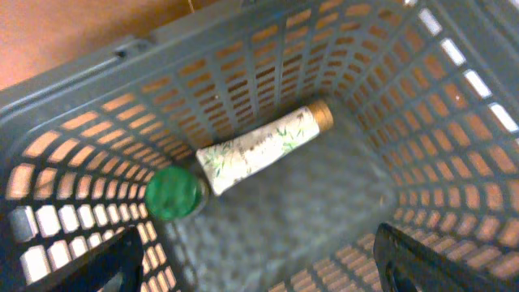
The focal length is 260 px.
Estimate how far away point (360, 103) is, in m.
0.389
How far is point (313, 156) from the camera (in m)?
0.421
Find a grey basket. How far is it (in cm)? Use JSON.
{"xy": [409, 63], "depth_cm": 27.6}
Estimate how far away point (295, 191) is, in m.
0.411
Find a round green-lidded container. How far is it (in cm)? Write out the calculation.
Position in the image: (177, 191)
Opposite edges: (161, 219), (189, 172)
Apparent size = √((189 − 161)² + (219 − 172)²) = 55 px
Physical size ≈ 6.7 cm
Depth = focal length × physical size ÷ apparent size = 260 × 6.7 ÷ 55 = 31.7 cm
